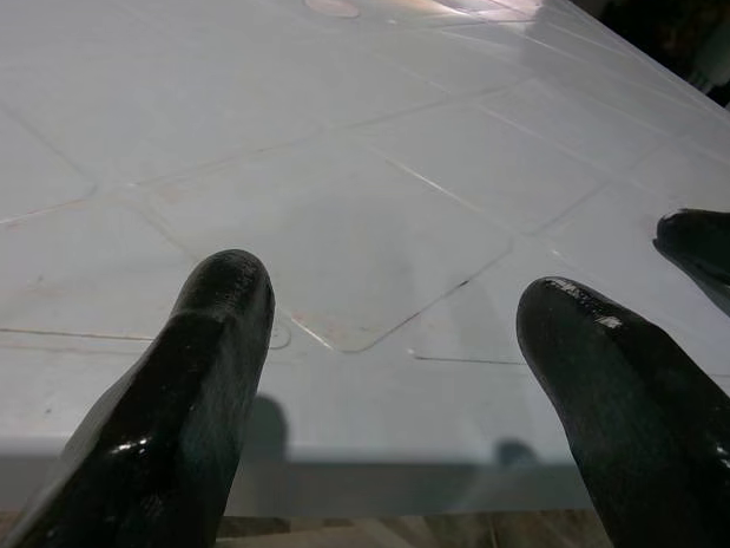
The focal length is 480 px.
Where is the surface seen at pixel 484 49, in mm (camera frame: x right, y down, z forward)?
(101, -191, 402)

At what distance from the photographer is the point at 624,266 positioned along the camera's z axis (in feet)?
0.68

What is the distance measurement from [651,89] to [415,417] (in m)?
0.46

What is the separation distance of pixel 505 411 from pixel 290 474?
62mm

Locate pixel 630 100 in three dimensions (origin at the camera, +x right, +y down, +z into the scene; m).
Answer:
(0.224, -0.146, 0.397)

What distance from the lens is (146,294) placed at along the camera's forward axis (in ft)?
0.46

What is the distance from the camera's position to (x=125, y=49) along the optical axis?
9.91 inches

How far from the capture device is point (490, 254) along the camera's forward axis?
191 millimetres

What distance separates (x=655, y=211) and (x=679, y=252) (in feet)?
0.14

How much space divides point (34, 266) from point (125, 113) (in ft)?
0.31

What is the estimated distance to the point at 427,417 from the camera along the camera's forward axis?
0.426ft

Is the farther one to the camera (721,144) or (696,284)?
(721,144)

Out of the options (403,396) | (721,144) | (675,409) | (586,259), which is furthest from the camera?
(721,144)

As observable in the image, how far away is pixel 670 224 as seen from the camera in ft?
0.73

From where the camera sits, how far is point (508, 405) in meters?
0.14

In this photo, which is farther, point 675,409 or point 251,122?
point 251,122

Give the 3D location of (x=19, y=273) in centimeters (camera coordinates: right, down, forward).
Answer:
(-9.8, 0.0, 13.6)

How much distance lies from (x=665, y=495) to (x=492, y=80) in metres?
0.33

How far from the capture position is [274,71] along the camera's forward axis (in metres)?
0.27

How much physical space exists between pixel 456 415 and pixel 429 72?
0.864 ft

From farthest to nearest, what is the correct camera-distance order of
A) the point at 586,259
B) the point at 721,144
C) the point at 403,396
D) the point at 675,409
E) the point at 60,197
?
the point at 721,144 → the point at 586,259 → the point at 60,197 → the point at 403,396 → the point at 675,409

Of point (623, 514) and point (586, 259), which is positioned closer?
point (623, 514)

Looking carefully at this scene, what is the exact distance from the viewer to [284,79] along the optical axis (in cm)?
26.6
